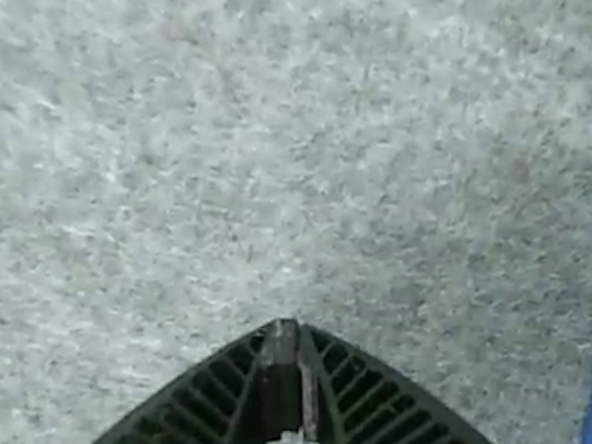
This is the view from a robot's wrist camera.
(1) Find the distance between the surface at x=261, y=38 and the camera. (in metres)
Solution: 0.123 m
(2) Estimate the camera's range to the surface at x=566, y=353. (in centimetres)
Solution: 13.2 cm
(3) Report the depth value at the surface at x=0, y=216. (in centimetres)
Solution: 13.6 cm
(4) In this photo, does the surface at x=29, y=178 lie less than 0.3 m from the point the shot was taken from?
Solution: yes
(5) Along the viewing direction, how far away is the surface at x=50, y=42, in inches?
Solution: 5.0 in
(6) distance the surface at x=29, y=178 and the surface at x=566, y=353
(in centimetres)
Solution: 9.9 cm
